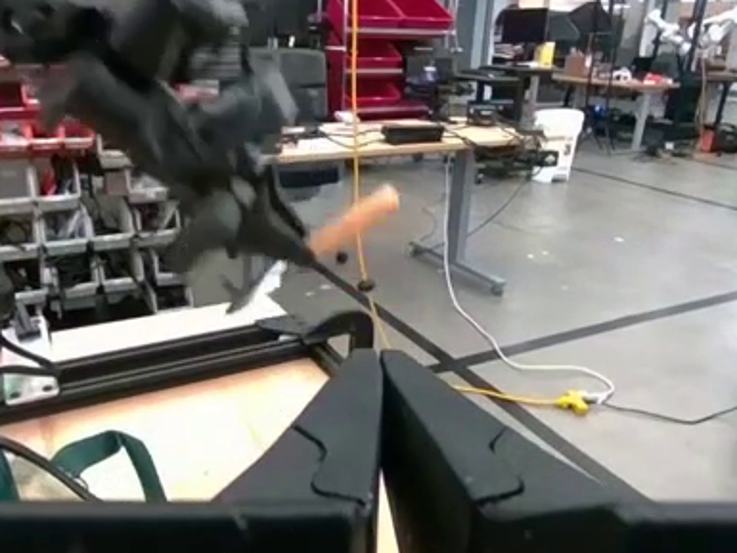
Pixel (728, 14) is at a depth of 6.162 m.
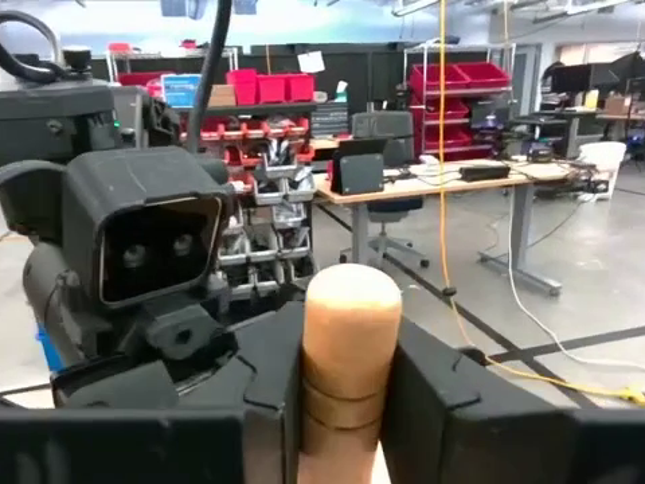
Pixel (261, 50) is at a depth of 4.727 m.
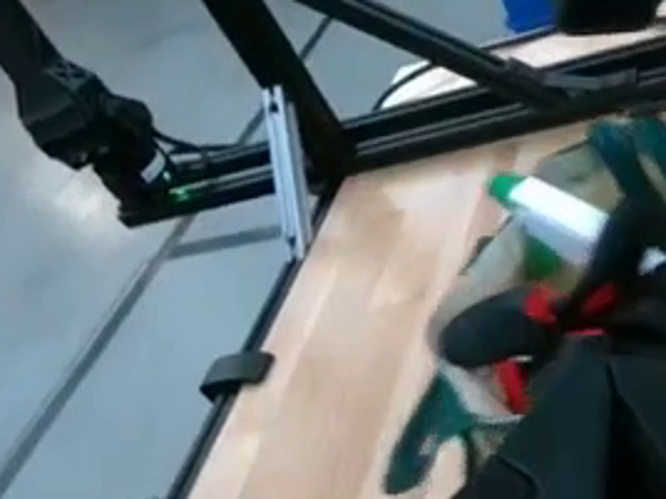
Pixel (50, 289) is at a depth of 3.229 m.
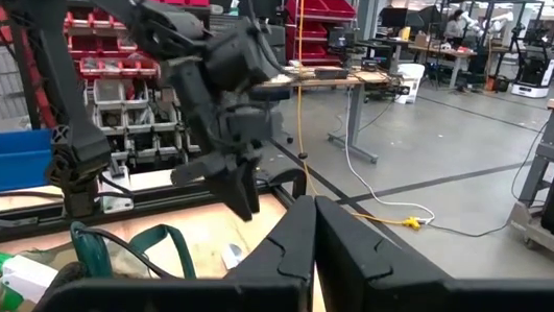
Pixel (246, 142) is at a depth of 0.421 m.
